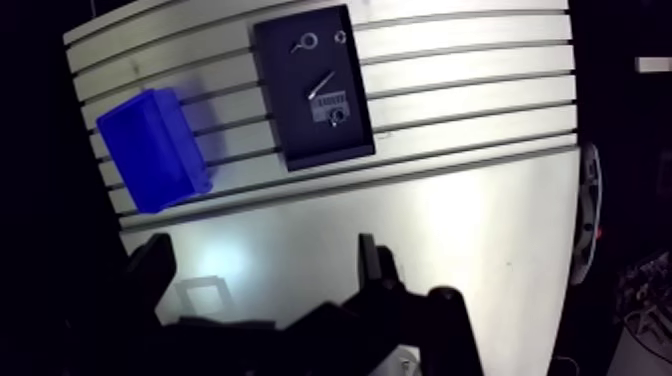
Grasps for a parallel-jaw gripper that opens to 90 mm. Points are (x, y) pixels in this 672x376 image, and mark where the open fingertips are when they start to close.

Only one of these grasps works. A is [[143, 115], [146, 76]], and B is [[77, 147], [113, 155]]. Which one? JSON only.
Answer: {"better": "A", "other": "misses"}

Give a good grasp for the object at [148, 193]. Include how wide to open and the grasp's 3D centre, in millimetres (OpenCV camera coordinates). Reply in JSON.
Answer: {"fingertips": [[163, 134], [188, 117]], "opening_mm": 45, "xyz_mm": [-212, -98, 485]}

